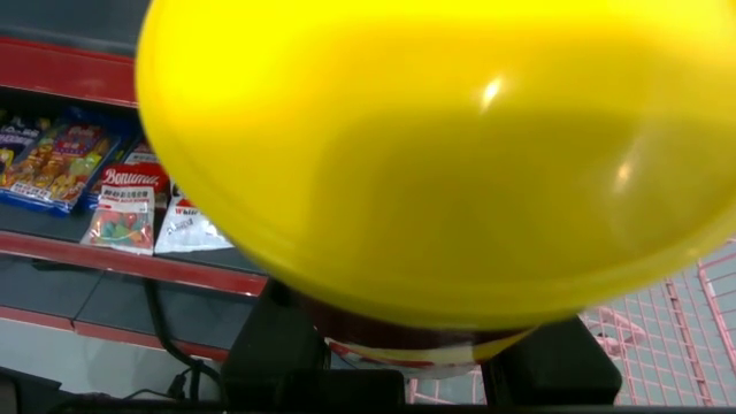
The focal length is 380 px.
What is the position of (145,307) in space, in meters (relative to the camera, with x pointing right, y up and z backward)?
(-0.582, -0.269, -1.004)

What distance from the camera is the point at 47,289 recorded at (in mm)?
1014

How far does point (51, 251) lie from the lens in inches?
26.91

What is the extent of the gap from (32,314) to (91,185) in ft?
1.830

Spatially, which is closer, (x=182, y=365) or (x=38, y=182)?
(x=38, y=182)

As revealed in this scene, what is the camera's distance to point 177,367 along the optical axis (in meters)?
0.991

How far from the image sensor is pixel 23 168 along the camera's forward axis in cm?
71.0

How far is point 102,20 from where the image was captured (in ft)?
1.106

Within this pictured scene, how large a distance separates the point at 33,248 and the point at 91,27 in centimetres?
55.7

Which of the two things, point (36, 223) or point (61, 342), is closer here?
point (36, 223)

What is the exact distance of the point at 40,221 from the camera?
68.1 centimetres

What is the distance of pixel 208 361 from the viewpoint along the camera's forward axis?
0.998 m

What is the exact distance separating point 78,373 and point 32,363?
0.130 metres

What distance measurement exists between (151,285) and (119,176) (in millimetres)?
450

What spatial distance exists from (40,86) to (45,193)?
0.465m

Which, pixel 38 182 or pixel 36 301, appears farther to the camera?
pixel 36 301

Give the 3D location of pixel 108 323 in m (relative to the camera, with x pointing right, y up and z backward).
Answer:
(-0.664, -0.305, -0.983)

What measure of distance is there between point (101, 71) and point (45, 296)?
99.4 cm

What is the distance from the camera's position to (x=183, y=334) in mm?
980

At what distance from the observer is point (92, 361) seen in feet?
3.288

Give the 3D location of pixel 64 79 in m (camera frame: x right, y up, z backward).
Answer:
(-0.255, 0.106, -0.323)
